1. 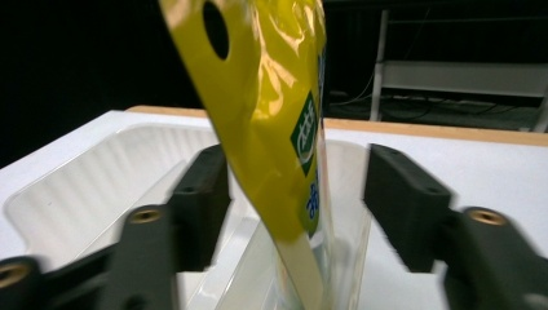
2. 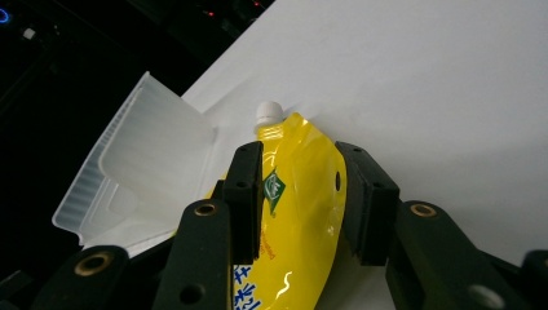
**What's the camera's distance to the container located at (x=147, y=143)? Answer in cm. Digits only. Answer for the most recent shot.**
24.6

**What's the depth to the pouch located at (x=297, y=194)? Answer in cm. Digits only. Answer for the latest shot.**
10.3

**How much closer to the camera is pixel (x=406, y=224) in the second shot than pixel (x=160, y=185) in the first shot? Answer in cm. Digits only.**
17.0

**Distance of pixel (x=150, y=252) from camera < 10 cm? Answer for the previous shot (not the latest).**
yes

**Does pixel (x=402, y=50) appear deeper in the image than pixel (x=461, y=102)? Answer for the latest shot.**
yes

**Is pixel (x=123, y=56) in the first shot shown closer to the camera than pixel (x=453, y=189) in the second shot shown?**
no

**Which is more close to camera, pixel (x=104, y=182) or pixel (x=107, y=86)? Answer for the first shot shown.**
pixel (x=104, y=182)

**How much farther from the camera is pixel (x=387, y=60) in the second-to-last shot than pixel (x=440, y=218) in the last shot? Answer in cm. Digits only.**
143.6

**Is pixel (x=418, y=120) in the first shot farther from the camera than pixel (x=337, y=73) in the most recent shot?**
yes

